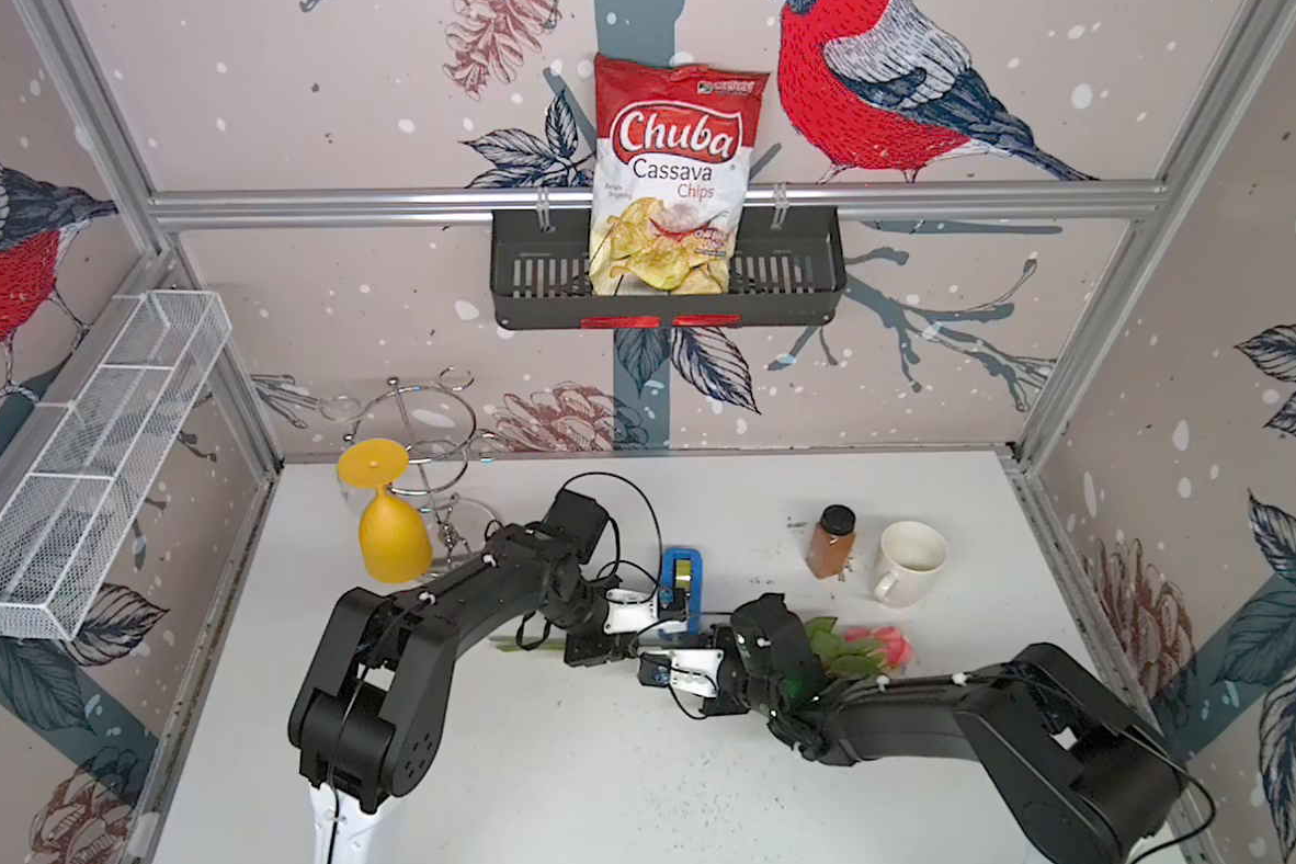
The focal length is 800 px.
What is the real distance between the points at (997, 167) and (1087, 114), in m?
0.098
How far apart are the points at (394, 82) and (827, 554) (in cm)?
77.2
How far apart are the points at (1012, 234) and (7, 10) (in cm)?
111.5
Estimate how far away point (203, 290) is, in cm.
104.2
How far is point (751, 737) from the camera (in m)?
0.921
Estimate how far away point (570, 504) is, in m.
0.838
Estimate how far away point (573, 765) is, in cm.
91.5
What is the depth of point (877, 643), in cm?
94.6
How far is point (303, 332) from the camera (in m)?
1.107
